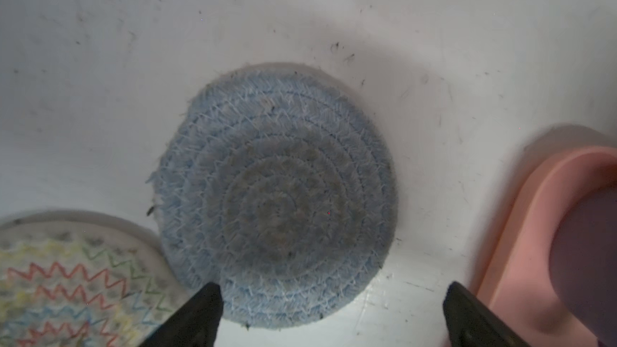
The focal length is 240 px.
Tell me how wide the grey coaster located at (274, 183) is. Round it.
10 centimetres
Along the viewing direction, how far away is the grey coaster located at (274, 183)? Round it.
10 centimetres
